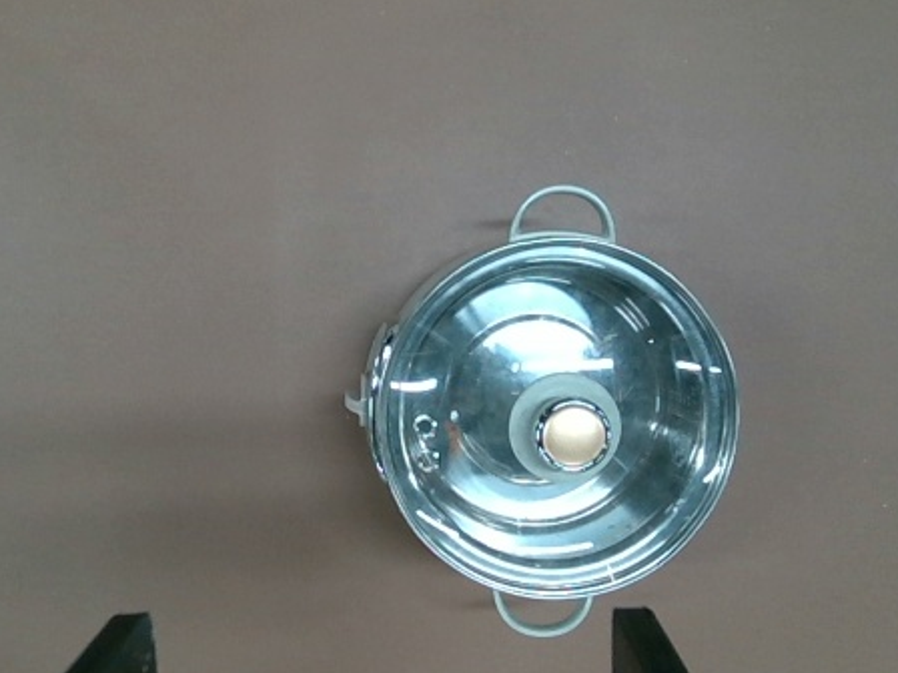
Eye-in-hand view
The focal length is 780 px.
[request] How far forward, along the gripper's axis, is the lidded pot at 556,435 from the tips of the jaws?
[reply] 0.300m
[request] side-to-side offset of the lidded pot at 556,435 from fingertips
[reply] 0.086m right
